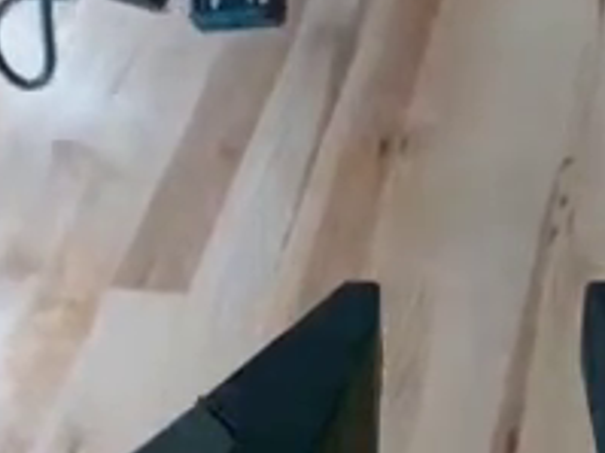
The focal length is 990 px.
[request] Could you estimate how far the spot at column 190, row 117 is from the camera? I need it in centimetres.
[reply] approximately 59.9 cm
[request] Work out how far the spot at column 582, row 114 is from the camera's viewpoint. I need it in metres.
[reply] approximately 0.515 m
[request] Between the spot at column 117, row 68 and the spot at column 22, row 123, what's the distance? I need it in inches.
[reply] approximately 2.7 in
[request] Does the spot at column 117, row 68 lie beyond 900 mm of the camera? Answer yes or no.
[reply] no
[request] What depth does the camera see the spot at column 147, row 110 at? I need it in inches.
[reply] approximately 24.2 in
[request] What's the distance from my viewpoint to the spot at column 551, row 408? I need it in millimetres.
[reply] approximately 415 mm
